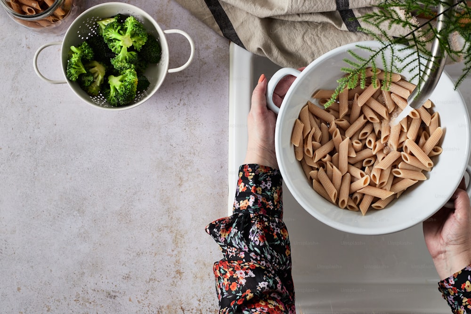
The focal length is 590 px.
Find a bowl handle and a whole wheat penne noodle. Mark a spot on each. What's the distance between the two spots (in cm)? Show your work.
Bowl handle: pixel (275, 83), depth ≈ 89.9 cm
Whole wheat penne noodle: pixel (344, 156), depth ≈ 87.6 cm
Difference across the image ≈ 15.1 cm
Depth difference = 89.9 - 87.6 = 2.3 cm
Total distance = √(difference across the image² + depth difference²) = √(15.1² + 2.3²) = 15.3 cm
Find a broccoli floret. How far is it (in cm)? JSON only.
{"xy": [125, 35], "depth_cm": 91.2}
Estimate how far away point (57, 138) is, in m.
1.001
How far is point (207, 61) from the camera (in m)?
1.006
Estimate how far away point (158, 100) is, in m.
1.000
